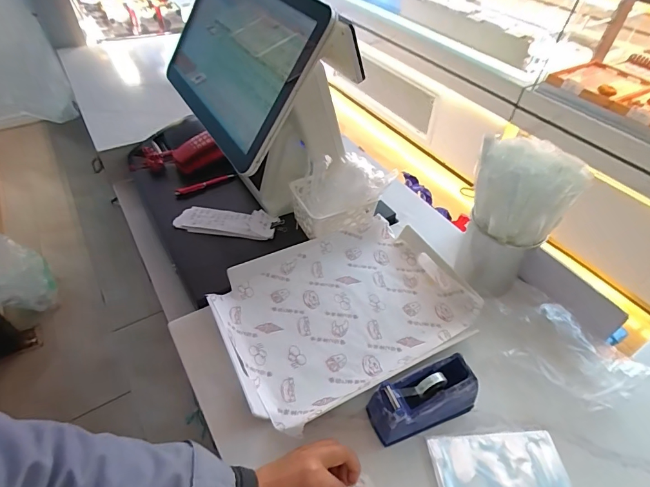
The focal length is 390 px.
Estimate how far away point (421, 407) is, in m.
0.468
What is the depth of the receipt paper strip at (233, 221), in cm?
73.1
